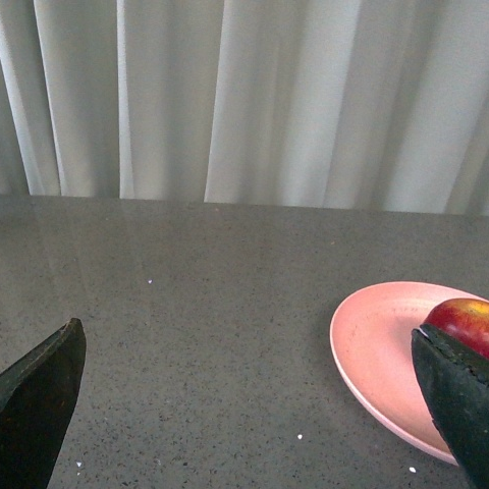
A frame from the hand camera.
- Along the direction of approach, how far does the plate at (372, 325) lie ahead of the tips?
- Around 27.0 cm to go.
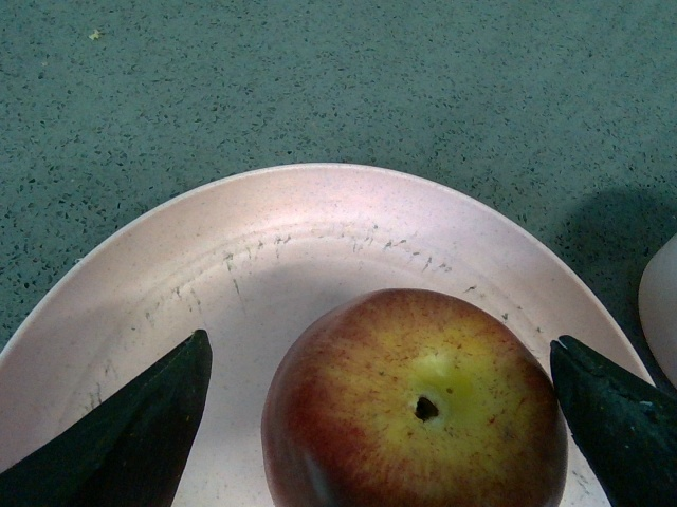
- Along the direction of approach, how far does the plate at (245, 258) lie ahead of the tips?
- Around 7.4 cm to go.
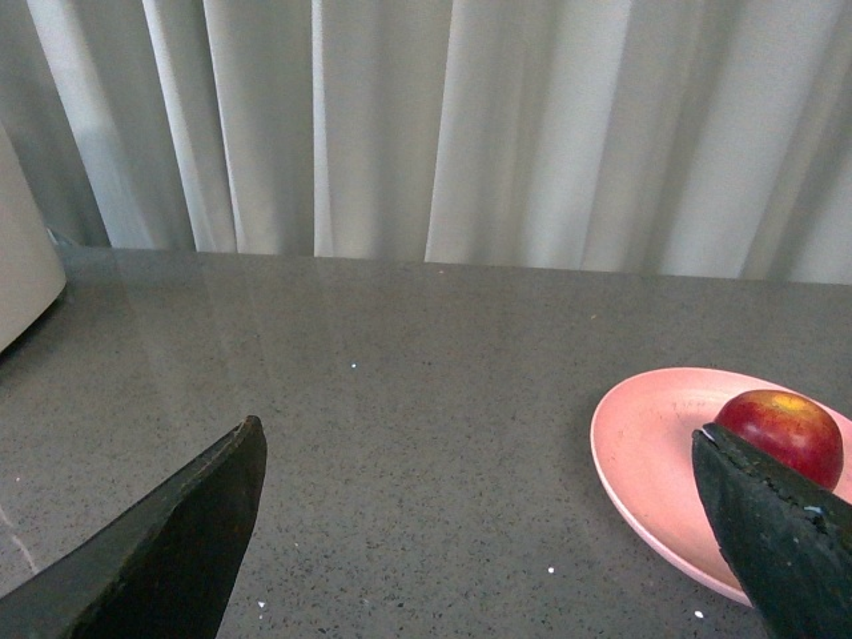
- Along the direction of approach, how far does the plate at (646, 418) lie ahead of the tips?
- Around 27.7 cm to go.
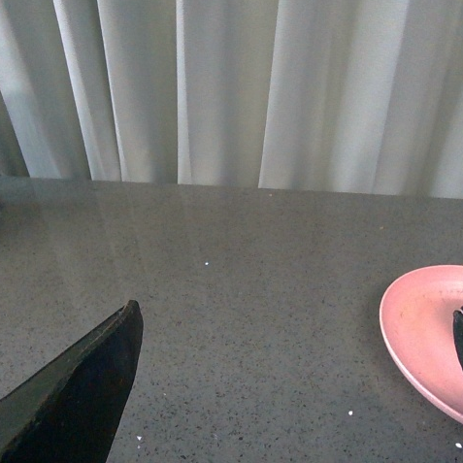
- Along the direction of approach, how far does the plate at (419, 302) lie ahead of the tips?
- Around 27.7 cm to go.
